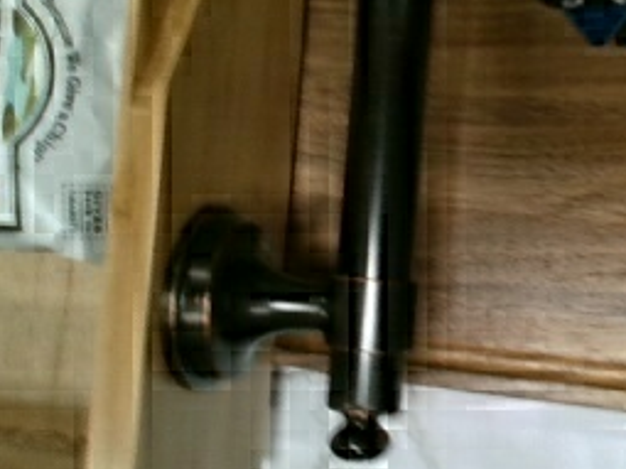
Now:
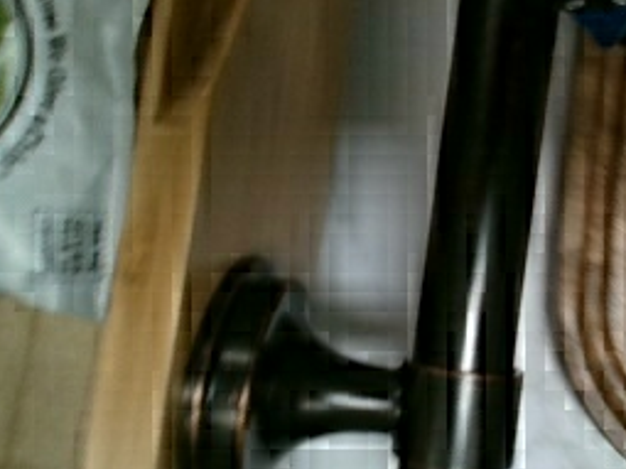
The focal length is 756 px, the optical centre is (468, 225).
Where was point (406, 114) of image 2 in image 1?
hidden
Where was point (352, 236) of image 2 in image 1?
hidden
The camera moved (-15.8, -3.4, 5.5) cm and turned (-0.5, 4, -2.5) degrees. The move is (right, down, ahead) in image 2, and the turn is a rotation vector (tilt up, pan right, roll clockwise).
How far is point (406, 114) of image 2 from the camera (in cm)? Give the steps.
In image 1: hidden, so can't triangulate
Estimated depth ≈ 24.3 cm
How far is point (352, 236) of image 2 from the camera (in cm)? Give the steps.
In image 1: hidden, so can't triangulate
Estimated depth ≈ 24.2 cm
